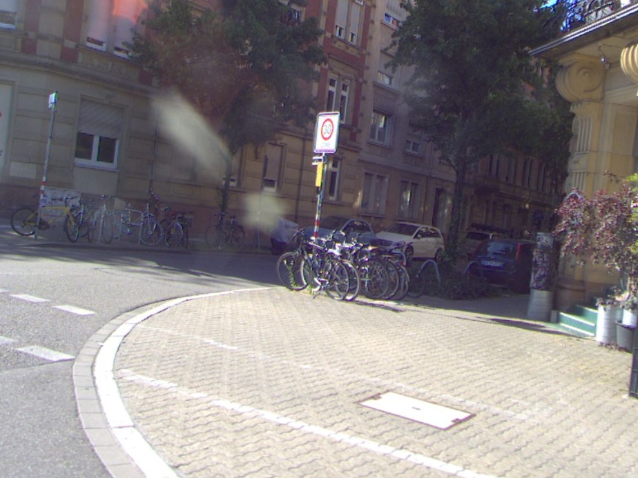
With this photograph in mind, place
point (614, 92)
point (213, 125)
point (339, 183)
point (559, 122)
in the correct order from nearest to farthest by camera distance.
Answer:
point (614, 92) < point (213, 125) < point (559, 122) < point (339, 183)

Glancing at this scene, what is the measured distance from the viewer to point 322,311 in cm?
1007

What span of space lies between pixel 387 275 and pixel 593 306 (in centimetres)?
353

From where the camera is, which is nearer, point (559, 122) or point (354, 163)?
point (559, 122)

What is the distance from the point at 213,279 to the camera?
1324 centimetres

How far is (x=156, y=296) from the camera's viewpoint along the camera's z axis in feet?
32.9

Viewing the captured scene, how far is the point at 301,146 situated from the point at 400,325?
67.7 feet

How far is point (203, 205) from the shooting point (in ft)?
82.6

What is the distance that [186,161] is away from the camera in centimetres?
2464

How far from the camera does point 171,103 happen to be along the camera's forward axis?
23.4m

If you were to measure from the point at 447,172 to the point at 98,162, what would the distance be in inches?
918

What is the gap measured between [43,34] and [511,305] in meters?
14.9

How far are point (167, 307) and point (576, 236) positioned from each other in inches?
221

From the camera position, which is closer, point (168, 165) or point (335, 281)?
point (335, 281)

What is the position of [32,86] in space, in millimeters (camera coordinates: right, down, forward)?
(-8170, -4214, 19731)

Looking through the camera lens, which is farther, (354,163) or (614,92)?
(354,163)

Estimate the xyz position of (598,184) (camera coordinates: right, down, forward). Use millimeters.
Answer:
(4623, -861, 11052)

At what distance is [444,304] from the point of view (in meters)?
13.0

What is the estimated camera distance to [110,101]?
21441 millimetres

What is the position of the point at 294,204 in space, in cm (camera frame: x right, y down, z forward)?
(-102, -143, 2941)

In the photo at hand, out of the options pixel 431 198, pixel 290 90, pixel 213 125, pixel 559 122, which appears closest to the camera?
pixel 290 90

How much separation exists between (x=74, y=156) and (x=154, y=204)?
3.17 metres

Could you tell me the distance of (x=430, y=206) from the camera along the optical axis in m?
38.8
